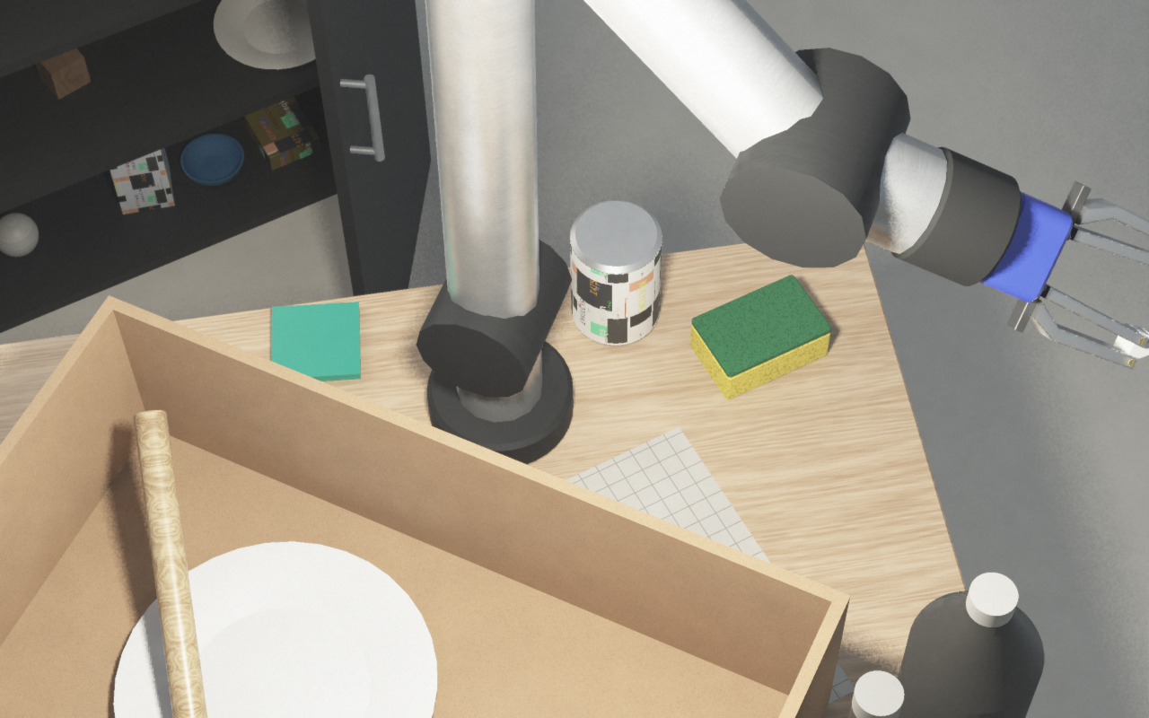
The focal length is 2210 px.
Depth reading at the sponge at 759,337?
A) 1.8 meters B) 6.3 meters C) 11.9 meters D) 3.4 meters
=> A
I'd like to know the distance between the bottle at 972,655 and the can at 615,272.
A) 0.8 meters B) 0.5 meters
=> B
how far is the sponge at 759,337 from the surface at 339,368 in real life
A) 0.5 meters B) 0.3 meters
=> B
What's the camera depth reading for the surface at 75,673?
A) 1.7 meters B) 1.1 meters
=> A
